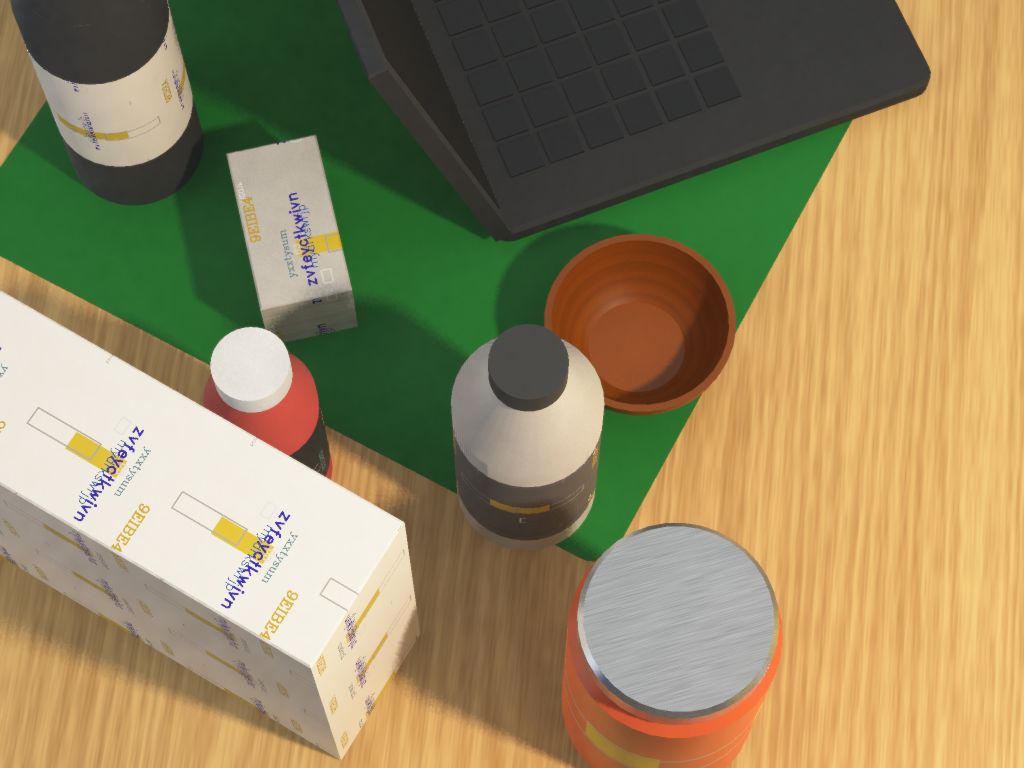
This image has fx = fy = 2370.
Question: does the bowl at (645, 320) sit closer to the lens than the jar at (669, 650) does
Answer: Nope.

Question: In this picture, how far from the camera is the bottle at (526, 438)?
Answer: 89.5 cm.

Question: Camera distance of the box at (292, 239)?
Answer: 100.5 cm.

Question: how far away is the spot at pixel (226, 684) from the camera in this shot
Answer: 96.2 cm.

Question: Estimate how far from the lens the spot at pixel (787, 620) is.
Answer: 99.1 cm.

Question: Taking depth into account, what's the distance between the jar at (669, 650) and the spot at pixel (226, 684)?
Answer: 20.8 cm.

